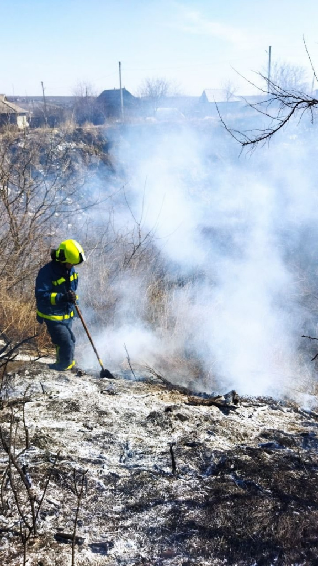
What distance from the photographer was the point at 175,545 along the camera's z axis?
2.44 m

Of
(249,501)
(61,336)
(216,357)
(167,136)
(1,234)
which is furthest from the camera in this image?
(167,136)

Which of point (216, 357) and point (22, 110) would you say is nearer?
point (216, 357)

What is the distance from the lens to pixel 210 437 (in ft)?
11.7

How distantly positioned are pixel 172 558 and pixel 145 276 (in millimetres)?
5552

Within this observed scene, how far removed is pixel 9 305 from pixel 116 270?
6.66 feet

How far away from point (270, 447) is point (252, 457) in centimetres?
30

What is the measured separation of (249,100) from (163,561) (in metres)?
40.0

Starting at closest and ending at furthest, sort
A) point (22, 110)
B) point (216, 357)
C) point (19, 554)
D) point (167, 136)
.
point (19, 554) < point (216, 357) < point (167, 136) < point (22, 110)

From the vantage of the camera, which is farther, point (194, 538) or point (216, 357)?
point (216, 357)

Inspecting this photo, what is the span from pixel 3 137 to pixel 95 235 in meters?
3.53

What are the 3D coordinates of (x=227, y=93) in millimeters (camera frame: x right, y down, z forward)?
(5533, -15266, 32500)

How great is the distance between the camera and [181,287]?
764 centimetres

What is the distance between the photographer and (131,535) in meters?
2.47

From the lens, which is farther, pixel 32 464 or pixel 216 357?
pixel 216 357

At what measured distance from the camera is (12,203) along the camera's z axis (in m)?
6.60

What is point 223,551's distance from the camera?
95.2 inches

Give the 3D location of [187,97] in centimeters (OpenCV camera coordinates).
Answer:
(310, -1980, 4316)

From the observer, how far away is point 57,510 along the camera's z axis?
2568mm

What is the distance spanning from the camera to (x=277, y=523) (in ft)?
8.59

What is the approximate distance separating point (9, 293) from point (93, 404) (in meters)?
3.35

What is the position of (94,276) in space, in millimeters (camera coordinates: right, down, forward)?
(-1140, -121, 7098)

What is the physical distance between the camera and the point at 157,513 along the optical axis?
266 cm
